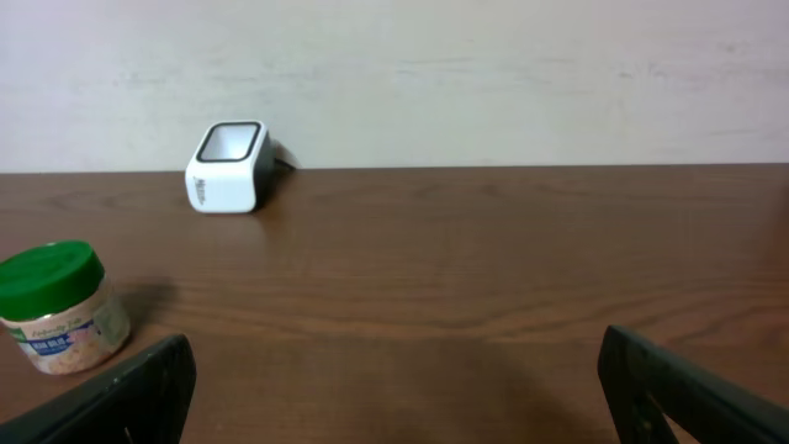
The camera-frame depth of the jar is 28 centimetres.
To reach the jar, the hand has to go left.
